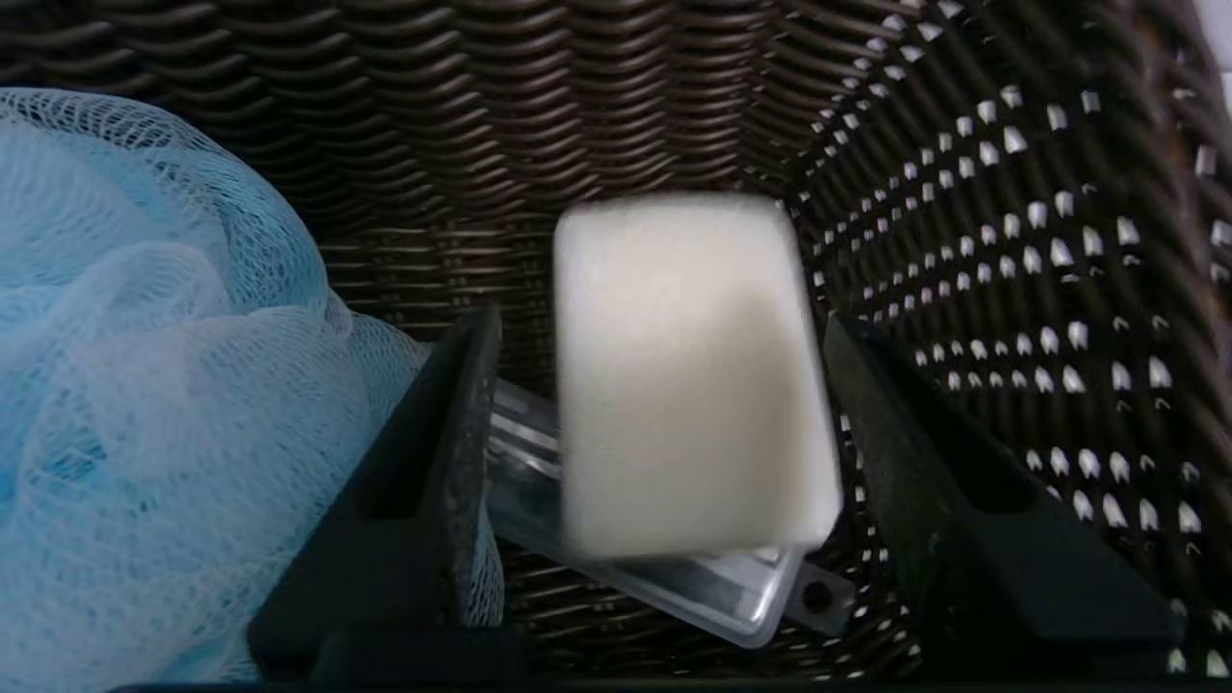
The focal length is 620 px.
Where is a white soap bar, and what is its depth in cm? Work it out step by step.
Location: (699, 453)
Edge pixels: (681, 195), (706, 551)
Apparent span = sqrt((706 - 681)^2 + (551 - 195)^2) = 357 px
Real span: about 9.1 cm
Depth = focal length * real span / apparent span = 620 * 9.1 / 357 = 15.8 cm
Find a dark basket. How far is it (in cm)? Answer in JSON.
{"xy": [982, 138], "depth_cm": 12.7}
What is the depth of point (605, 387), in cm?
15.2
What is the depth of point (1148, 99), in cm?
9.7
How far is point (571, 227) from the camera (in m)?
0.164
